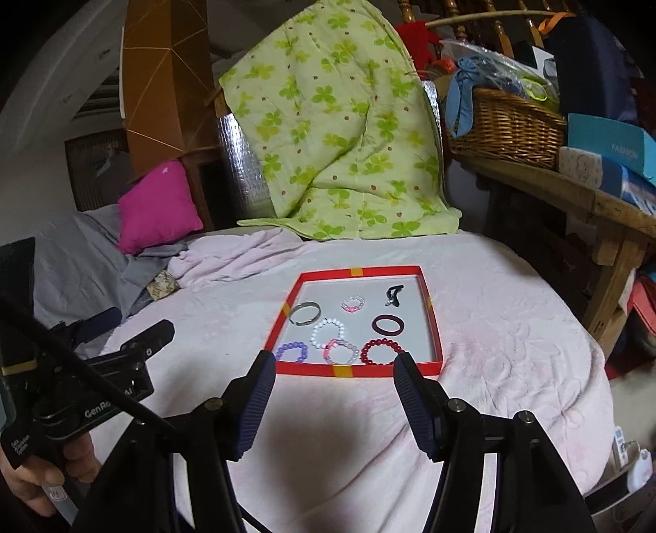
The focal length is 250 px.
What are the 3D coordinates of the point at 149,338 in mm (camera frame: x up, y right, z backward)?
(-35, -128, -139)

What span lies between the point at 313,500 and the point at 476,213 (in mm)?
1231

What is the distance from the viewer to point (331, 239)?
2.719 ft

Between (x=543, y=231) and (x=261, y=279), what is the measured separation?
3.145 feet

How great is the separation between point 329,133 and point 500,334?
2.951 ft

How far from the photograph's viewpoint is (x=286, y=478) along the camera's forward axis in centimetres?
23.1

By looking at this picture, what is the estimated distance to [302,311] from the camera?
1.607 ft

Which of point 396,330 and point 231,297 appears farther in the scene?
point 231,297

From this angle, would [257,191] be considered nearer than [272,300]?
No

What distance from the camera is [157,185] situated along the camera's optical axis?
2.573ft

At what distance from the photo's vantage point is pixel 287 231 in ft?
2.731

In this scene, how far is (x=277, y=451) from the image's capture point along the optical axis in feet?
0.859

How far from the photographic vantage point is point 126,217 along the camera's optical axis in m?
0.772

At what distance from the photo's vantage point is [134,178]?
0.888 m

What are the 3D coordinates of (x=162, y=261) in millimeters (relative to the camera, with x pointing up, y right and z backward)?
(100, -628, -772)

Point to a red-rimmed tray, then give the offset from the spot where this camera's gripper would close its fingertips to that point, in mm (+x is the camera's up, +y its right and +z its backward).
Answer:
(432, 329), offset (-29, 162, -257)

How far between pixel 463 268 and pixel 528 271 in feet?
0.611

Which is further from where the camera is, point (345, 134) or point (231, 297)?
point (345, 134)
